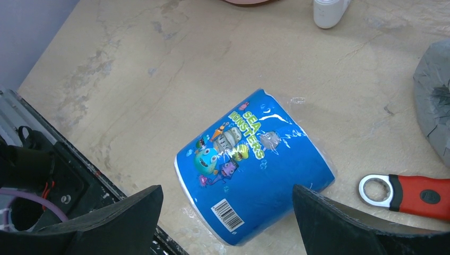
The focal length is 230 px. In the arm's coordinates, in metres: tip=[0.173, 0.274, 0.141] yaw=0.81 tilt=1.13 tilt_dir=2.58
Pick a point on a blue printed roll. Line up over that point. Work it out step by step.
Blue printed roll: pixel (253, 156)
Going straight down, the gripper lands at: (239, 191)
Offset right in the image: about 0.013 m
Offset up in the image: about 0.024 m
Image right, in the arm's axes = (cos(yaw), sin(yaw)) = (cos(0.81), sin(0.81)) = (0.689, 0.724)
Image up, in the arm's axes = (-sin(yaw), cos(yaw)) = (-0.724, 0.689)
Move = offset right * image right + offset up * image up = 0.013 * (0.689, 0.724) + 0.024 * (-0.724, 0.689) = (-0.008, 0.026) m
New position = tip + move = (0.173, 0.274) + (-0.008, 0.026) = (0.165, 0.300) m
Length of the move = sqrt((-0.008)^2 + 0.026^2) = 0.027 m
Lined up before the move (within 0.02 m)? 0.027 >= 0.02, so no
